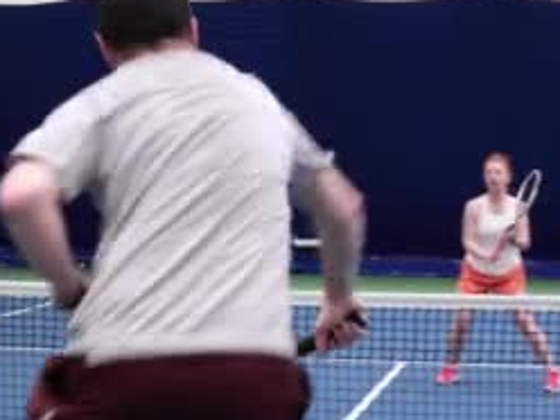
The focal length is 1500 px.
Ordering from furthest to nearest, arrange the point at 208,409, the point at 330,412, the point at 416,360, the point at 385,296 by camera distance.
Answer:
the point at 416,360 > the point at 330,412 > the point at 385,296 > the point at 208,409

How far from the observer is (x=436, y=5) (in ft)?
44.1

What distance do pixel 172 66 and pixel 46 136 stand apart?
0.22m

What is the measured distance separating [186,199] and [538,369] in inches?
263

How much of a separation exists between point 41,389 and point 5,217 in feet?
0.91

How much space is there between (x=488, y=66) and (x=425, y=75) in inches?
23.0

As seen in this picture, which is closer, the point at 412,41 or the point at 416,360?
the point at 416,360

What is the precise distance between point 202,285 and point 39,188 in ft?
0.83

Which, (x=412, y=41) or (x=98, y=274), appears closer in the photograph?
(x=98, y=274)

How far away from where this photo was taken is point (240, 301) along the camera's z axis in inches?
80.3

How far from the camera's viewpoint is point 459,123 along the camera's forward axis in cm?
1397

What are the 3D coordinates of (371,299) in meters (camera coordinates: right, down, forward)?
(0.30, 0.29, 4.88)

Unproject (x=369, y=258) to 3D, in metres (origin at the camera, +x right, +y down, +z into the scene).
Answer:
(0.88, 0.48, 14.94)

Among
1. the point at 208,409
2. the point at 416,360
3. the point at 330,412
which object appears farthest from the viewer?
the point at 416,360

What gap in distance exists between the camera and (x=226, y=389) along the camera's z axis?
1.99 metres

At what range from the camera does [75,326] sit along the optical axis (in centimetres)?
209

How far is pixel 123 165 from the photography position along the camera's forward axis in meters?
2.05

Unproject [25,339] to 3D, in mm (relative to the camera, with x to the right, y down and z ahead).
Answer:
(-1590, 813, 9378)

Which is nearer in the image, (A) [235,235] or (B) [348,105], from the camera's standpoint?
(A) [235,235]

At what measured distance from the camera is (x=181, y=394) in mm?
1973

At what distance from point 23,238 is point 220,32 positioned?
39.6 feet

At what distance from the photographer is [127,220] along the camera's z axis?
205 cm

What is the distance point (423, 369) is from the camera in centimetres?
830
